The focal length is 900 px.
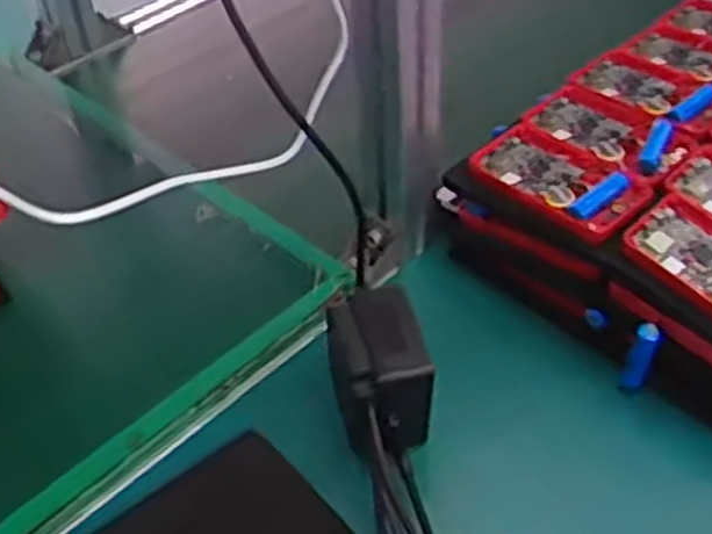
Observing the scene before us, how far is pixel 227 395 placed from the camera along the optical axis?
609 mm

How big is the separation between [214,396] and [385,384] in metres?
0.137

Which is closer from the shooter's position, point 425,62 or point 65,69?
point 425,62

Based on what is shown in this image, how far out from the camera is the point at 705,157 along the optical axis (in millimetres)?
630

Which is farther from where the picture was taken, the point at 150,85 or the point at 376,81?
the point at 150,85

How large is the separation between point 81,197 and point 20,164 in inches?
2.44

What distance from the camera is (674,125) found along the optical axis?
0.657 m

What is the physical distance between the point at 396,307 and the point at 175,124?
447 mm

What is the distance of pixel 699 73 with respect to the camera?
0.705 meters

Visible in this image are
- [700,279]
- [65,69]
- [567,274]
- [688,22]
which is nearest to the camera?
[700,279]

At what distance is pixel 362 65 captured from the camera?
0.608 metres

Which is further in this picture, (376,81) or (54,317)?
(54,317)

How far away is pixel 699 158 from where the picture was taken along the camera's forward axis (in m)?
0.629

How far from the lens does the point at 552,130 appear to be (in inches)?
26.53

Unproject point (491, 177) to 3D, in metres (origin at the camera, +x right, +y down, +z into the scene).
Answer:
(0.097, -0.064, 0.640)

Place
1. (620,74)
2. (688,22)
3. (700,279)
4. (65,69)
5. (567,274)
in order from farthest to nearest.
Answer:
1. (65,69)
2. (688,22)
3. (620,74)
4. (567,274)
5. (700,279)

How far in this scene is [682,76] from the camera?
2.289 ft

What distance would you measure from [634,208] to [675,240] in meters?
0.037

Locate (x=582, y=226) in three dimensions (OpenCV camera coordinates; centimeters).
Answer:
(15.1, -2.7, 59.6)

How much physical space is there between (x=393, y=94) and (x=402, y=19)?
0.059m

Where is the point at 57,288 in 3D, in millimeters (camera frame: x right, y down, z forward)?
(-263, 19, 808)

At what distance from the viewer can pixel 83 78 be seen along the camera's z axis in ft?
3.006

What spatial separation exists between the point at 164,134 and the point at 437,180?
0.388 meters
